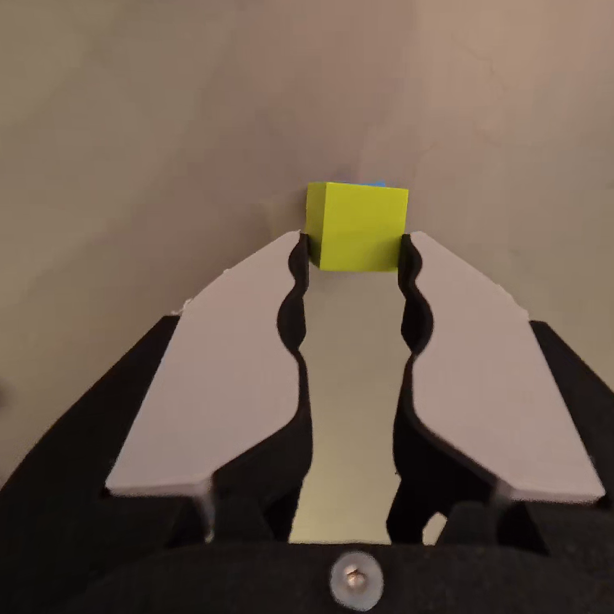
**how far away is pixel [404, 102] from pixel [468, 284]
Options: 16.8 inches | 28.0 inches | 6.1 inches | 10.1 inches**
6.1 inches

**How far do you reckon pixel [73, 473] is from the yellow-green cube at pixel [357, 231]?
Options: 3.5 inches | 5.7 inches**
3.5 inches

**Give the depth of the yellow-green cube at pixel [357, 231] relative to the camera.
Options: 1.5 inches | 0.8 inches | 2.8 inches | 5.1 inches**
5.1 inches

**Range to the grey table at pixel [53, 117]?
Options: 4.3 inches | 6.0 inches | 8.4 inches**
8.4 inches

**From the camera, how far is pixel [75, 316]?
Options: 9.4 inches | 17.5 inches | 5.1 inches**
9.4 inches

